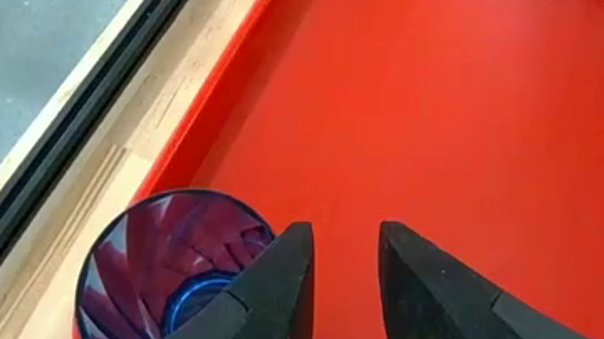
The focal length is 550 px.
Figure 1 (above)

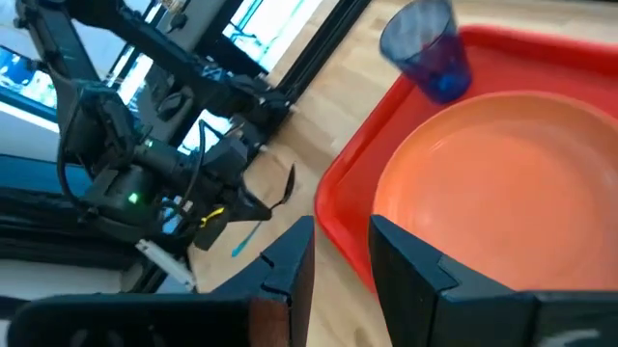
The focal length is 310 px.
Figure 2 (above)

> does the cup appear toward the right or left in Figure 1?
left
